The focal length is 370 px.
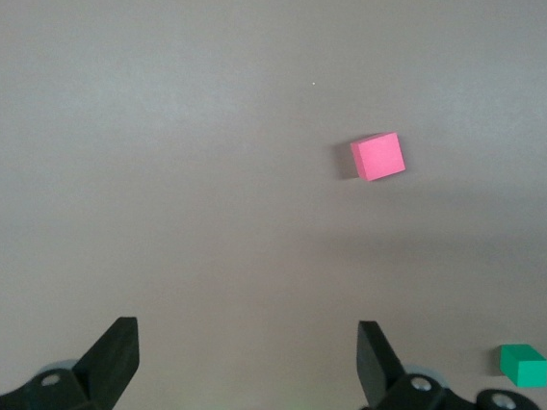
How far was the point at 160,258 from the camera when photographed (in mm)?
660

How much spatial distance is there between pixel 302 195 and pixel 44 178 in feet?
1.46

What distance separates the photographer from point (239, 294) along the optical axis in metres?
0.67

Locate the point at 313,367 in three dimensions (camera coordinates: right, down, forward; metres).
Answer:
(0.074, 0.301, 0.694)

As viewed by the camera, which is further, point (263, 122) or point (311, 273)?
point (311, 273)

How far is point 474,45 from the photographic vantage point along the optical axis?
0.59 metres

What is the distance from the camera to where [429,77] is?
59.6 cm

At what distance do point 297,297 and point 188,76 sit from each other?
422 mm

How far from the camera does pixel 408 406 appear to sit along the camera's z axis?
0.10 metres

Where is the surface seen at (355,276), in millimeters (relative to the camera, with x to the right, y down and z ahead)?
(145, 126, 660)

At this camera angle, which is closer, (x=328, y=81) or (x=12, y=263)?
(x=328, y=81)

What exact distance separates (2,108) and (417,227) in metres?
0.73

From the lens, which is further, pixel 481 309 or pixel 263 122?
pixel 481 309

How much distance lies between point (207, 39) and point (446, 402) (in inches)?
23.78

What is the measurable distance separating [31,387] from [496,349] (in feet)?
2.56

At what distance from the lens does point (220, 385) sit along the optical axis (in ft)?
2.31

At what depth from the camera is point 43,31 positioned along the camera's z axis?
1.947ft

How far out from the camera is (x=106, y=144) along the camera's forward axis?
62.6cm

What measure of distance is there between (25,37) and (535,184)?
87.9 centimetres

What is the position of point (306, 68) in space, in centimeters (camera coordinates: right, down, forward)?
(5.3, -21.9, 59.7)

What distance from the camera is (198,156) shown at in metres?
0.63
